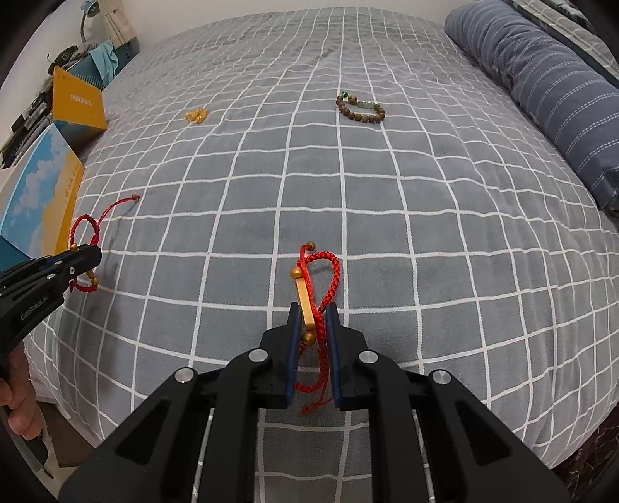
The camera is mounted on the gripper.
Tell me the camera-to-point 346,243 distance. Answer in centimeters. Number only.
16.5
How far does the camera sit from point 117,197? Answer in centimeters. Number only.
20.0
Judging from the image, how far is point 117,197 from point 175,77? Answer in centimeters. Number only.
47.7
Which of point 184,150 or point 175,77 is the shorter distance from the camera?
point 184,150
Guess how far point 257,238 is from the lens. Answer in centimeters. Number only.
16.8
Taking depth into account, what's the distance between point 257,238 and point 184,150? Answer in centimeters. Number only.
16.0
